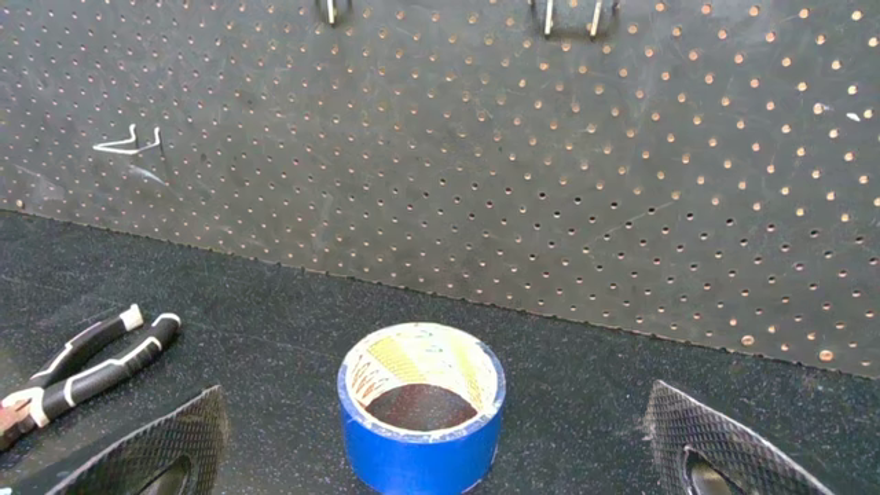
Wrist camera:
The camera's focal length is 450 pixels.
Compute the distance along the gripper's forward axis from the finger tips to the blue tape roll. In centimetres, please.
approximately 7.4 centimetres
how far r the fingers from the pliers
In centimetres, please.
approximately 30.4 centimetres
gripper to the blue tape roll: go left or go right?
left
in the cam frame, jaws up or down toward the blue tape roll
down
